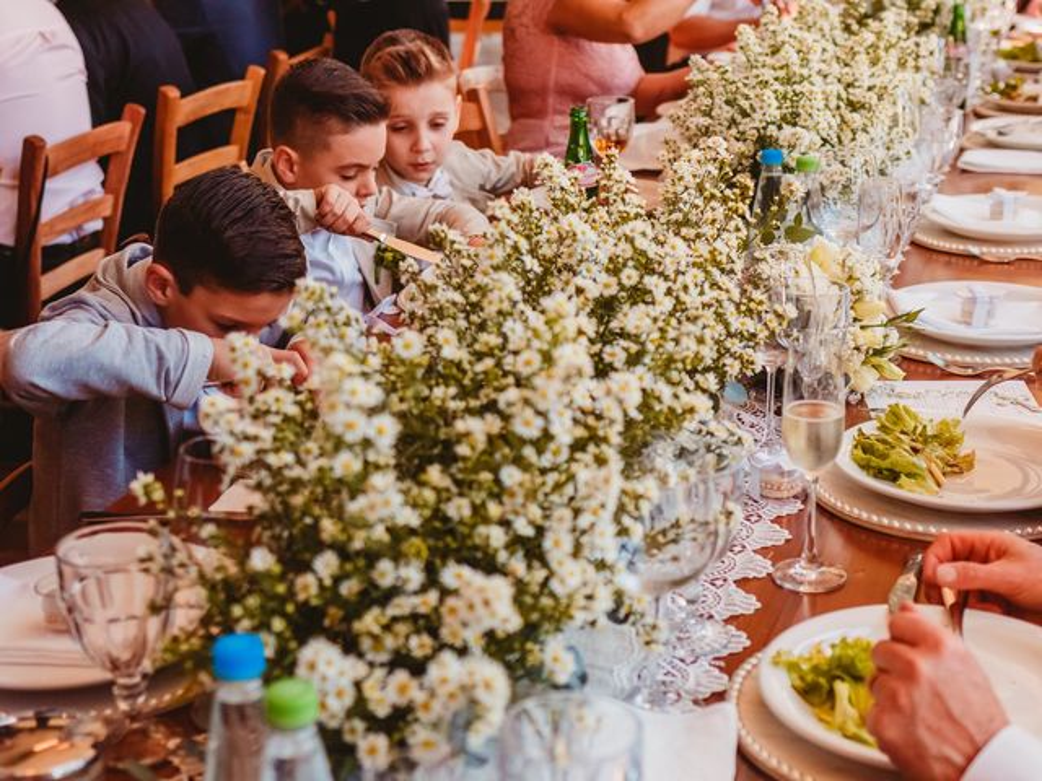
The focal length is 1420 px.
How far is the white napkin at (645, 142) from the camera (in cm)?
357.1
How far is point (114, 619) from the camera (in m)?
1.115
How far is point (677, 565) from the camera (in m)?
1.193
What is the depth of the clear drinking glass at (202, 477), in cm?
124.1
